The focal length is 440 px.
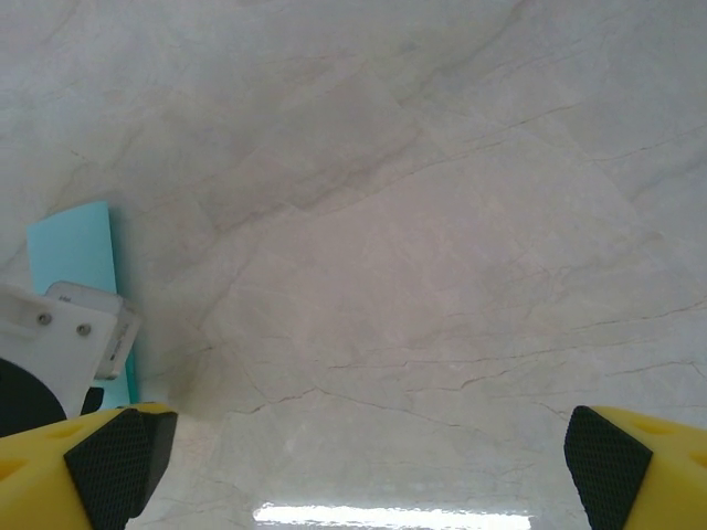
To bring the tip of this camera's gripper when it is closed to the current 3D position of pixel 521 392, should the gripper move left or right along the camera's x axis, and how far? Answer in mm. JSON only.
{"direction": "right", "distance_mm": 94}

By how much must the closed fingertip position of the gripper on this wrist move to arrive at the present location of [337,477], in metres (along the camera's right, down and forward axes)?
(-0.008, 0.097, 0.177)

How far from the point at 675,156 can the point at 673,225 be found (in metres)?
0.036

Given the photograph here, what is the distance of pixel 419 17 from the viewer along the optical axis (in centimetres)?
26.4

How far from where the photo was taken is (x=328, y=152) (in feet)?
0.918

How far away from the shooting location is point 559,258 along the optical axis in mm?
234

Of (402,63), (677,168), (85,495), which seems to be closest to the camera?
(85,495)

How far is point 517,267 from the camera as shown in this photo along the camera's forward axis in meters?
0.241

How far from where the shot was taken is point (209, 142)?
0.309 metres

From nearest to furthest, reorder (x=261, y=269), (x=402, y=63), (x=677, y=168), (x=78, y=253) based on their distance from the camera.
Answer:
(x=677, y=168), (x=402, y=63), (x=261, y=269), (x=78, y=253)

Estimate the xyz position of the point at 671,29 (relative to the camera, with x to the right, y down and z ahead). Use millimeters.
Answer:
(166, -122, 221)

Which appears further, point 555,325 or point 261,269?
point 261,269

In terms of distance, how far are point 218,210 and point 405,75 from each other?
0.154 metres

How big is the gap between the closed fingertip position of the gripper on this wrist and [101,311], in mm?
172

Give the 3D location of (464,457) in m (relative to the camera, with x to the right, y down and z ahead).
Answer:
(0.066, 0.109, 0.246)

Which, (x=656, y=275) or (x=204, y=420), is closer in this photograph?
(x=656, y=275)

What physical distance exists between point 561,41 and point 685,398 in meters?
0.198

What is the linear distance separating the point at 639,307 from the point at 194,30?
341mm

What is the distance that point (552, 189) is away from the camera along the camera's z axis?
236mm

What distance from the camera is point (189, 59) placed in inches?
12.49

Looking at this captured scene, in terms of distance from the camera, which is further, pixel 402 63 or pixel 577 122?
pixel 402 63

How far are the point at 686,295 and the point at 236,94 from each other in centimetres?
29.5

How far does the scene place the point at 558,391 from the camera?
0.232 m

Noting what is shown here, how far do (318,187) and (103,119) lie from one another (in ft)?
0.648

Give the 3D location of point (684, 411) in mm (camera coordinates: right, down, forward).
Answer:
(167, 72, 214)

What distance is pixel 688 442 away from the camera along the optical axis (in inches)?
2.77

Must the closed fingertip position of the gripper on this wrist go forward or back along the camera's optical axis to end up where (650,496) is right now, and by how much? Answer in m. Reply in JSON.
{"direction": "back", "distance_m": 0.025}
